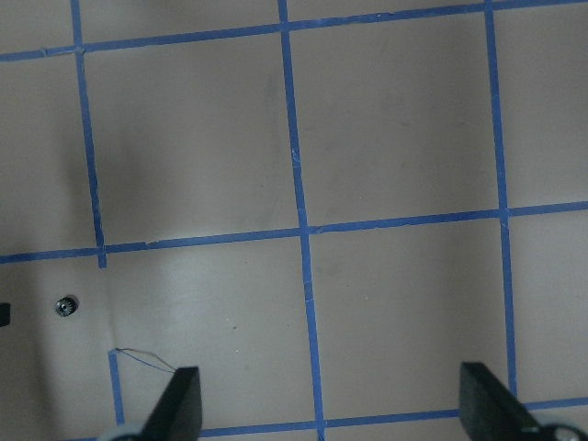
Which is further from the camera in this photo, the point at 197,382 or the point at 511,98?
the point at 511,98

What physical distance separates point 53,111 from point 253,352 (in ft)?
1.232

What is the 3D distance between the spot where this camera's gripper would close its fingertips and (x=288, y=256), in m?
0.357

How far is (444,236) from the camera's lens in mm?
513

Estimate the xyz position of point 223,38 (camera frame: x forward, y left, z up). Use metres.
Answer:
(0.500, 0.085, 0.214)

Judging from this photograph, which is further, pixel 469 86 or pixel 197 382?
pixel 469 86

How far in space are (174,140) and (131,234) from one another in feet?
0.410

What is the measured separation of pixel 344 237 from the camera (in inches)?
20.25

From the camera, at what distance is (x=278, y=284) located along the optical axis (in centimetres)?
51.9

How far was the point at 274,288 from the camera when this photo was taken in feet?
1.704

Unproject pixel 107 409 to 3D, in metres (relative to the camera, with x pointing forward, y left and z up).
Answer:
(0.530, 0.235, -0.235)

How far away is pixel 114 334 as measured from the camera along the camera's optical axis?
20.65 inches

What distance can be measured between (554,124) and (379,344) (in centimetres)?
33.5

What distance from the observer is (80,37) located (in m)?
0.502

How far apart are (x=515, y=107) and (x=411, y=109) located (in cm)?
12.3

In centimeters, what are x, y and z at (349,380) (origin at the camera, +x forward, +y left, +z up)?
(52.6, -6.6, -19.7)

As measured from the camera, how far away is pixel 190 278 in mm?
519

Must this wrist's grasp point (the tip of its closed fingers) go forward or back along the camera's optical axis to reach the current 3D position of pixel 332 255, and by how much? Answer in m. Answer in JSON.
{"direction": "forward", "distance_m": 0.356}

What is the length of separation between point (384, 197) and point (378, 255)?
71 millimetres

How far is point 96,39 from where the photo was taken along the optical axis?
0.502 m

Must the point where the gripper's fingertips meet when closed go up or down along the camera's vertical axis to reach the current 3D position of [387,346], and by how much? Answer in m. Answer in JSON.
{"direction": "down", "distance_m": 0.097}

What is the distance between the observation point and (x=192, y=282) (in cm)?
52.0

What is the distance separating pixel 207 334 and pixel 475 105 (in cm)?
42.3

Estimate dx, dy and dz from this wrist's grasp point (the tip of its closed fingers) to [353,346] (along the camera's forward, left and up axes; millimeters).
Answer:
(363, -58, -97)

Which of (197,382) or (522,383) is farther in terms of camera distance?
(522,383)
